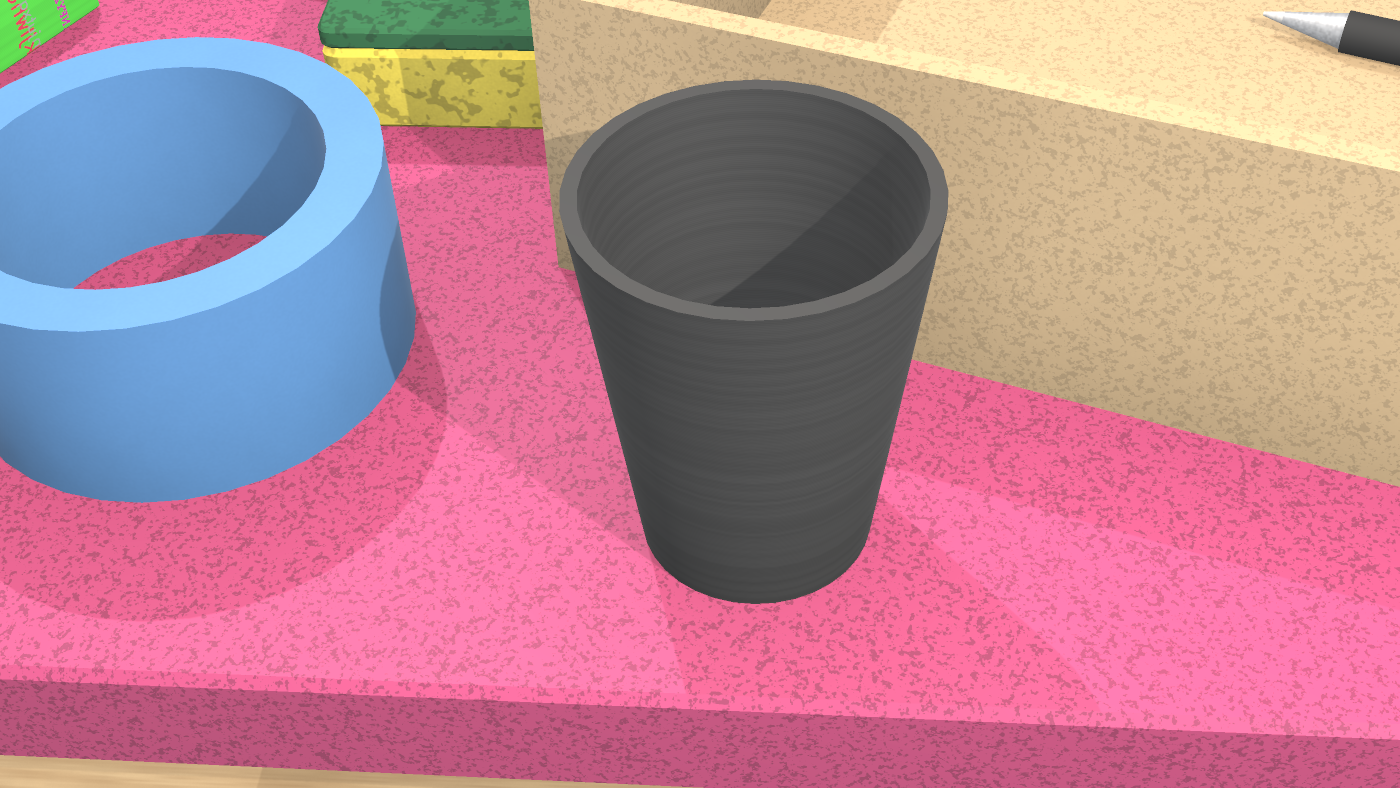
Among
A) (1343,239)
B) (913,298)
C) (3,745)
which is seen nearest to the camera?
(913,298)

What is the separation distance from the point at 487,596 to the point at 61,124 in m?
0.150

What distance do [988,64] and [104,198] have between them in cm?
22.6

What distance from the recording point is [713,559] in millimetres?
332

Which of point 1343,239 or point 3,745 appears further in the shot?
point 3,745

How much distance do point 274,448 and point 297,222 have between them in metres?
0.048

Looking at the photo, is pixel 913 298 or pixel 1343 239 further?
pixel 1343 239

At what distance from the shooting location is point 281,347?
0.351 m

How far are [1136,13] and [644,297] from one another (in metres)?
0.253

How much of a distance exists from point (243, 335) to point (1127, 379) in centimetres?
18.0

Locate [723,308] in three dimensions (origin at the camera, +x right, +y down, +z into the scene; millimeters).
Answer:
(4, -14, 279)

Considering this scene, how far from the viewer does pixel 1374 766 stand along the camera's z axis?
323 millimetres

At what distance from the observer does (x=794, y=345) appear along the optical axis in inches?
11.10

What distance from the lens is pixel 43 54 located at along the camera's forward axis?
1.598ft

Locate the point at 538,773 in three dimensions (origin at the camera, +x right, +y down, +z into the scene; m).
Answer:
(-0.032, 0.074, 0.345)

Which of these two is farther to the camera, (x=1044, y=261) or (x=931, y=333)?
(x=931, y=333)

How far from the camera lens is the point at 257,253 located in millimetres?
347

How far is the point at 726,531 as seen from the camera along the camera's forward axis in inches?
12.72

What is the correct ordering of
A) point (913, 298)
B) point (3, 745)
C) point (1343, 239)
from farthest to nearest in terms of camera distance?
point (3, 745)
point (1343, 239)
point (913, 298)

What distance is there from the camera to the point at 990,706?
0.323 meters

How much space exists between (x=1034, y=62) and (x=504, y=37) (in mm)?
140

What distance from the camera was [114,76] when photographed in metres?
0.393

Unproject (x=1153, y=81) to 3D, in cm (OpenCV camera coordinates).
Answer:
(11.8, -8.1, 45.7)
